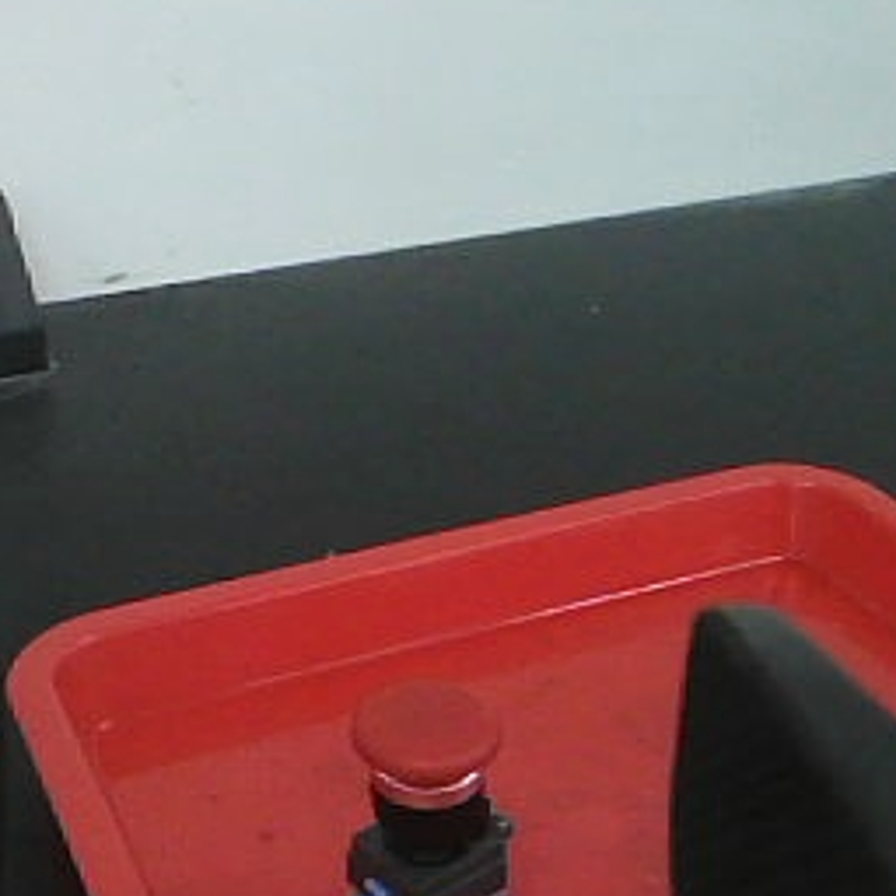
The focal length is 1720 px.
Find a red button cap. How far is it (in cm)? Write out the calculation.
Pixel: (428, 740)
Opposite edges: (355, 742), (498, 742)
Apparent span = 498 - 355 = 143 px
Real span ≈ 3.6 cm
Distance = focal length * real span / apparent span = 1720 * 3.6 / 143 = 43.3 cm
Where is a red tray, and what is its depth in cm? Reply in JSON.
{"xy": [180, 715], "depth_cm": 57.6}
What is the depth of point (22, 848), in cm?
51.8
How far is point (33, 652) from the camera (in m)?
0.560
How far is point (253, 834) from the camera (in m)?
0.519
